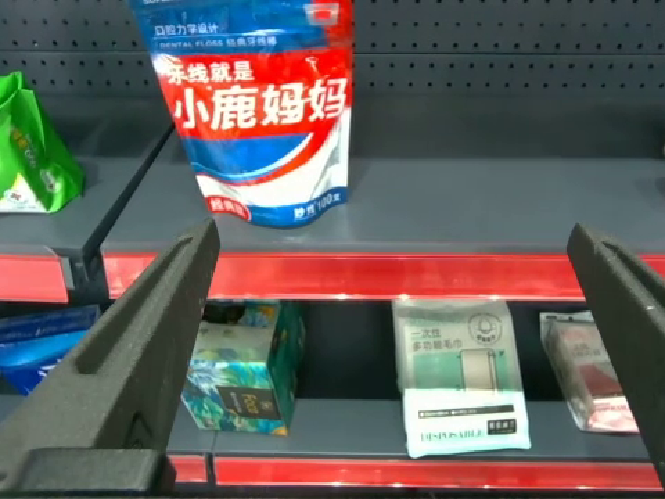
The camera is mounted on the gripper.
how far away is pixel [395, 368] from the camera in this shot approx. 71.1 centimeters
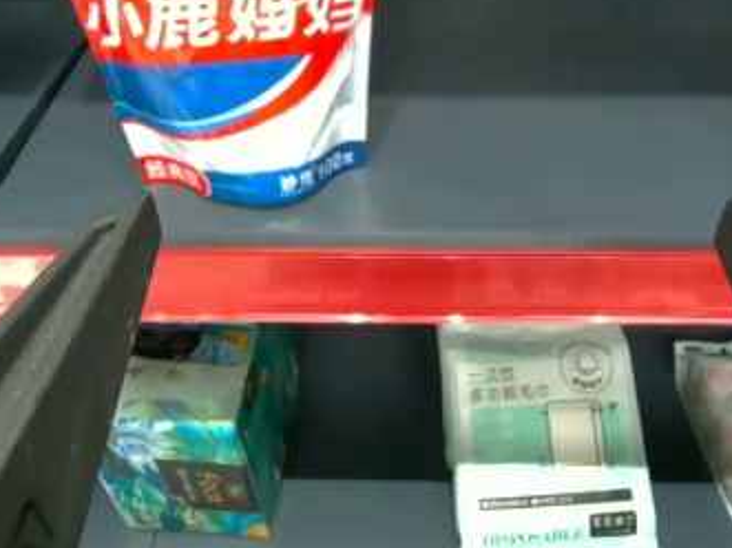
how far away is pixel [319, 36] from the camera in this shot approx. 33.7 centimeters
